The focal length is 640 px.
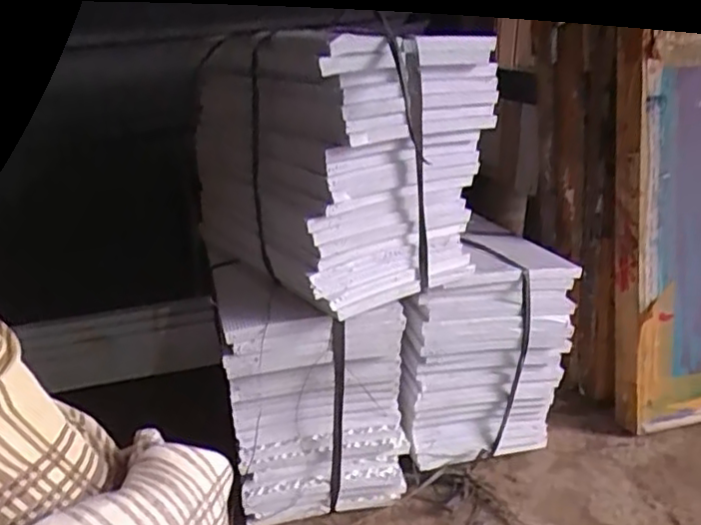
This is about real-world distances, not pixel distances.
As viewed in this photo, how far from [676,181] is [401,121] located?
0.391 meters

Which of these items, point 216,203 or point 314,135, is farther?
point 216,203

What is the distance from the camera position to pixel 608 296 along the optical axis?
0.785 metres

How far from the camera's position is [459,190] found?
0.589 meters

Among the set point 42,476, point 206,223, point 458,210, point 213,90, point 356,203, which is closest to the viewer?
point 42,476

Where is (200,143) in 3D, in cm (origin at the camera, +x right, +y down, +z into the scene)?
(-17.1, -13.6, 73.2)

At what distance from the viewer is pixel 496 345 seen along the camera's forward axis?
2.123 ft

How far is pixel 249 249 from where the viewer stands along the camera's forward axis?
0.654m

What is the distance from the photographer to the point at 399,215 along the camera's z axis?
0.561 meters

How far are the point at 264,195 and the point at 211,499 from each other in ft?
1.357

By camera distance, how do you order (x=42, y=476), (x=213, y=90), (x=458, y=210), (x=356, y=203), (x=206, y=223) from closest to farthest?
(x=42, y=476)
(x=356, y=203)
(x=458, y=210)
(x=213, y=90)
(x=206, y=223)

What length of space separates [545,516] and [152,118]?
2.009 ft

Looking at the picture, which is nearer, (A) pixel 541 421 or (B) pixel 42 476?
(B) pixel 42 476

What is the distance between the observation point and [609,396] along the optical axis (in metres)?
0.803

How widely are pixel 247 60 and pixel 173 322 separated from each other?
1.398ft

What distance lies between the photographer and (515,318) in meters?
0.637

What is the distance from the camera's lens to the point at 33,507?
0.187 metres

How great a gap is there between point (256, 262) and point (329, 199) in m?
0.158

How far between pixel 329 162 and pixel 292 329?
0.486 ft

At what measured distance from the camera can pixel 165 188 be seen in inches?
30.75

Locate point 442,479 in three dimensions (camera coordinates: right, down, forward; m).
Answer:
(0.098, 0.230, 0.682)

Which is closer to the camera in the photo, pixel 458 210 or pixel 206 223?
pixel 458 210

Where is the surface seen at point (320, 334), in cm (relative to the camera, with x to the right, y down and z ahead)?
(-2.7, 6.3, 56.3)
